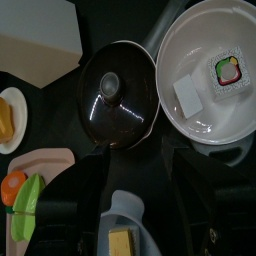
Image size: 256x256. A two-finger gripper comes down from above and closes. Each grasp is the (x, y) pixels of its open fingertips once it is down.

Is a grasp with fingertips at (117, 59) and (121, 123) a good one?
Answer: Yes

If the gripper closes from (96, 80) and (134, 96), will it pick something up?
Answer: Yes

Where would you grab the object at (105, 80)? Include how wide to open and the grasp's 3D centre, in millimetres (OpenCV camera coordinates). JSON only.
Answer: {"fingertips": [[116, 116], [118, 67]], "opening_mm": 50, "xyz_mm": [-14, -39, 204]}

